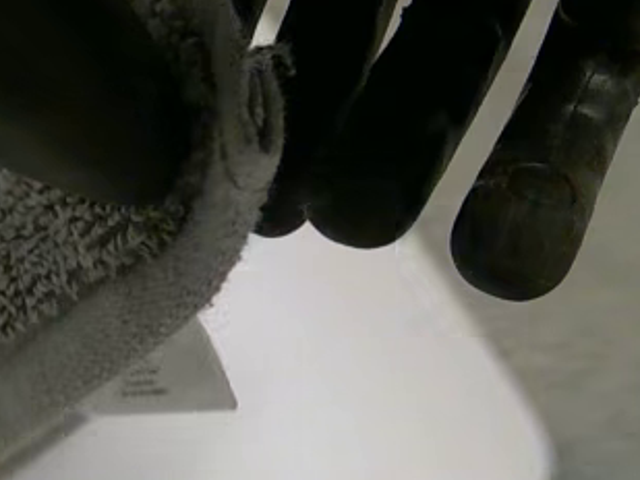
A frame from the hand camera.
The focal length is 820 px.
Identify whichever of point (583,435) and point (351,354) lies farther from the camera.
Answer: point (583,435)
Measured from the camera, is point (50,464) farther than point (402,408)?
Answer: no
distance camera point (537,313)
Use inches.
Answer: around 30.0 inches
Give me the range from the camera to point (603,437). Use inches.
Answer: around 30.0 inches
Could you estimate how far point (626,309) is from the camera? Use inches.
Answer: around 28.6 inches
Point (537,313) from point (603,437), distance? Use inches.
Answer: around 5.2 inches
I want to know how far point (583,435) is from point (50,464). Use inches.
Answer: around 22.6 inches
